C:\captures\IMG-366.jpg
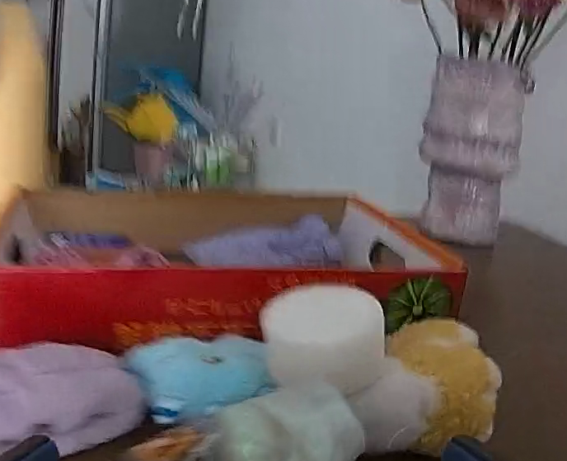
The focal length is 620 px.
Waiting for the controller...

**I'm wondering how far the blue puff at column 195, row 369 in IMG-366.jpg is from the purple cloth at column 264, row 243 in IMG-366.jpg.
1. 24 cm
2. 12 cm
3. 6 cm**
1

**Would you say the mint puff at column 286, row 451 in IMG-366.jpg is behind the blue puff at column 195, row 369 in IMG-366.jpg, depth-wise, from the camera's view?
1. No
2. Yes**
1

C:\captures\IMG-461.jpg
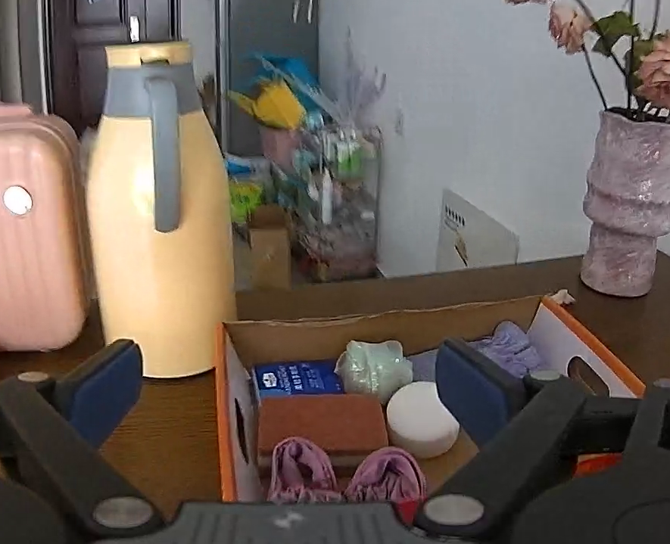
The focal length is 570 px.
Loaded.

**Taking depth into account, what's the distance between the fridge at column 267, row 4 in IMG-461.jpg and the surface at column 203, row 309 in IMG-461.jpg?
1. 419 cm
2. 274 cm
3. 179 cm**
2

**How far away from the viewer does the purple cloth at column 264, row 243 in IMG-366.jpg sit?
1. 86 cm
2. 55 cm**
2

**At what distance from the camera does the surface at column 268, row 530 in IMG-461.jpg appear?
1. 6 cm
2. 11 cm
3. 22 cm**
1

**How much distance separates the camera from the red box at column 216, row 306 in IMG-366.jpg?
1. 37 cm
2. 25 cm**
1

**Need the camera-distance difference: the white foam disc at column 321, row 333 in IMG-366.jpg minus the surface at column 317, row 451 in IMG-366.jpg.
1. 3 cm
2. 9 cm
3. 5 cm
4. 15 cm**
3

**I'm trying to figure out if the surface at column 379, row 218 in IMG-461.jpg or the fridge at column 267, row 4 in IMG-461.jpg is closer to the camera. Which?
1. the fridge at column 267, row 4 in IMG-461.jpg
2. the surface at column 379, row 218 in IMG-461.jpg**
2

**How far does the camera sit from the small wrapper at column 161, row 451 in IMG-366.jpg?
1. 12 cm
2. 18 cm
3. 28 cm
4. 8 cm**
3

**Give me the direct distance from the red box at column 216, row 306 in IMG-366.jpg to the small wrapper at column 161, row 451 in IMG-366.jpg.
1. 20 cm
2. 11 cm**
2

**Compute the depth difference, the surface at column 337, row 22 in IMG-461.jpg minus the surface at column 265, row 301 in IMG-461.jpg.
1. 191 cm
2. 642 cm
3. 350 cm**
1

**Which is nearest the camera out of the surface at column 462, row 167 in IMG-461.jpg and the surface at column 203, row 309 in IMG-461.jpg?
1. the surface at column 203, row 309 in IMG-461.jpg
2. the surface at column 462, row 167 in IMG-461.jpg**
1

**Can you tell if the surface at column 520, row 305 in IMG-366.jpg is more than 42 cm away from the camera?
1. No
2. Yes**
2

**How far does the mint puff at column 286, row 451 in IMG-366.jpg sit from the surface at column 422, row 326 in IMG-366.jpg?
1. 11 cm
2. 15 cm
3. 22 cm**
2

